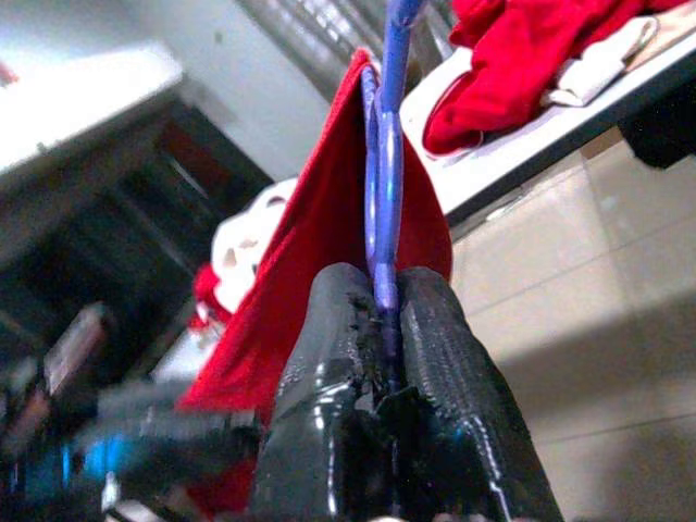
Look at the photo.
ok so the hook at (383, 185) and the point at (509, 71), which one is further away from the camera in this shot
the point at (509, 71)
In this picture, how far from the camera is the point at (647, 323), in centimetres?
about 103.1 cm
am i right that the point at (593, 106) is further from camera than the point at (650, 451)
no
Need depth of the point at (653, 398) from the camera. In centimetres, please.
about 90.1 cm
what is distance of the point at (628, 472) to the camera
In centimetres, please.
about 84.5 cm
What depth does the camera see the point at (521, 107) at, in centimetres?
about 40.2 cm
Measure how far the point at (650, 451) and the hook at (383, 185) are from each other. In centimetres, please.
about 103.3 cm
